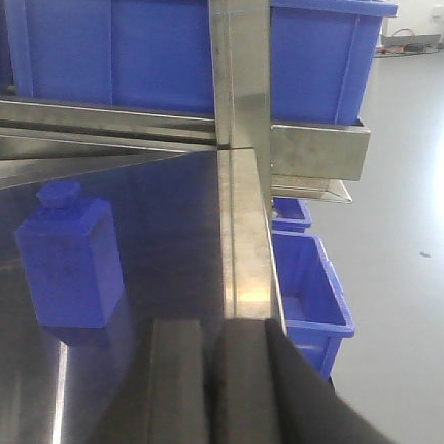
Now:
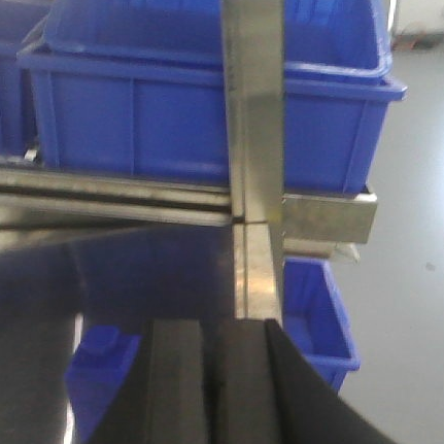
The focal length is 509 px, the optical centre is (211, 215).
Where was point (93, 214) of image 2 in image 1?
[69, 144]
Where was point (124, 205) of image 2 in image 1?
[102, 136]
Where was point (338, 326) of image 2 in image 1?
[332, 293]
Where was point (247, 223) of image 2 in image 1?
[233, 149]
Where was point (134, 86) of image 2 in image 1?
[112, 2]
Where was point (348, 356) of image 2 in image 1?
[343, 323]
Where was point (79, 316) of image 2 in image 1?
hidden
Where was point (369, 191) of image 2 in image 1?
[362, 123]
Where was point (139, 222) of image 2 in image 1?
[118, 152]
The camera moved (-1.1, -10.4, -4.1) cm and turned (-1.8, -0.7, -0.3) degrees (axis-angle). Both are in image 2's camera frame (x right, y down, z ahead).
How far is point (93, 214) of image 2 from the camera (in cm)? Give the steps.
Match in image 1: (69, 144)
Lens distortion: small
With the camera's turn undone = (69, 144) rotated by (1.8, 0.7, 0.3) degrees = (75, 127)
Shift in y = 127 - 214 = -87 px
Pixels from centre = 127 - 215 = -88 px
Depth = (focal length · move down - pixels from centre · move ahead) / shift = (509 · (-10.4) - (-88) · (-4.1)) / (-87) = (-5293.6 - 360.8) / (-87) = -5654.4 / (-87) = 65.0 cm
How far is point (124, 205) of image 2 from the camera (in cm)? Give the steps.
Match in image 1: (102, 136)
Lens distortion: small
With the camera's turn undone = (102, 136) rotated by (1.8, 0.7, 0.3) degrees = (108, 119)
Shift in y = 119 - 205 = -86 px
Pixels from centre = 119 - 215 = -96 px
Depth = (focal length · move down - pixels from centre · move ahead) / shift = (509 · (-10.4) - (-96) · (-4.1)) / (-86) = (-5293.6 - 393.6) / (-86) = -5687.2 / (-86) = 66.1 cm
